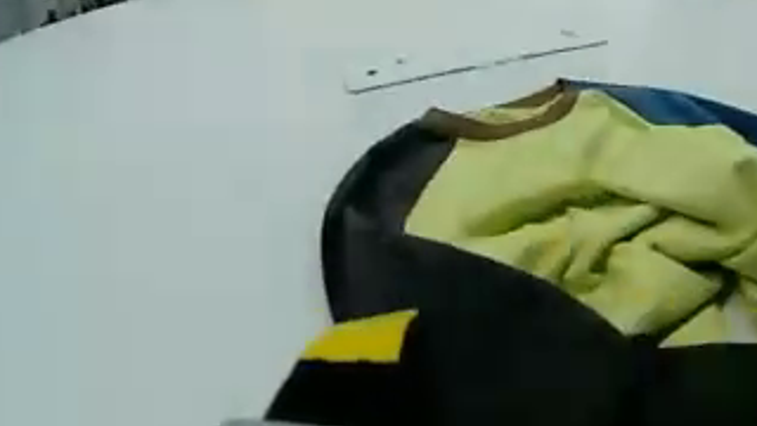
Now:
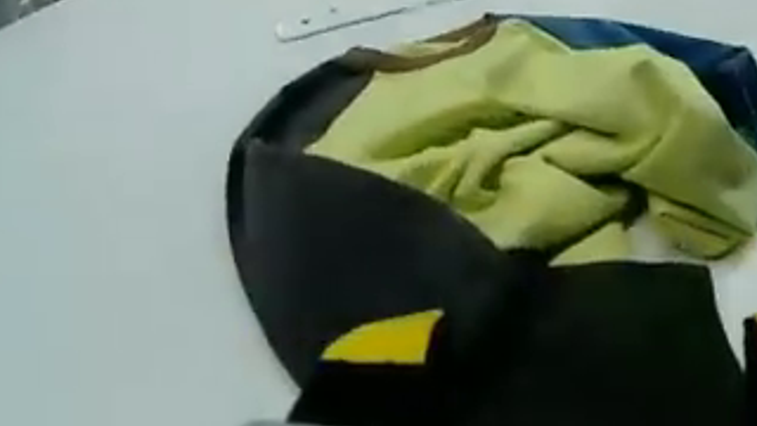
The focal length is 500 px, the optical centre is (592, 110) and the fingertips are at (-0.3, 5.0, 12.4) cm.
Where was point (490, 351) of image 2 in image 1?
out of view
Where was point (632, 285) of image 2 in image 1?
[734, 363]
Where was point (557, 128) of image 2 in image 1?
[655, 214]
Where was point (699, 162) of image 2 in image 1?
out of view
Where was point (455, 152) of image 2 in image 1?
[558, 233]
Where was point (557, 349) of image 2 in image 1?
[667, 424]
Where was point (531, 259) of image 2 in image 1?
[645, 342]
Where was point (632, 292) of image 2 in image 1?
[734, 370]
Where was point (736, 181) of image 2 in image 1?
out of view
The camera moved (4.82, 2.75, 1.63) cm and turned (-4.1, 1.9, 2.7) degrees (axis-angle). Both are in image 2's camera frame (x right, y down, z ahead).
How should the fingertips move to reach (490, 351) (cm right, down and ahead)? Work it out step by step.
In image 1: out of view, so can't triangulate
Depth by eye ≈ 16.1 cm
Right of the camera ≈ -3.6 cm
Down from the camera ≈ 8.6 cm
From the fingertips = (right, down, depth) − fingertips = (-3.6, 8.6, 16.1) − (-0.3, 5.0, 12.4) = (-3.3, 3.6, 3.7) cm
Would closing now pinch that exact spot? no
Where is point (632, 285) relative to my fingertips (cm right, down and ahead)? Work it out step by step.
In image 1: (734, 363)
Lens distortion: too large to triangulate
Depth by eye ≈ 19.8 cm
Right of the camera ≈ 1.7 cm
Down from the camera ≈ 7.3 cm
From the fingertips = (right, down, depth) − fingertips = (1.7, 7.3, 19.8) − (-0.3, 5.0, 12.4) = (2.0, 2.3, 7.4) cm
Would closing now pinch that exact spot? no
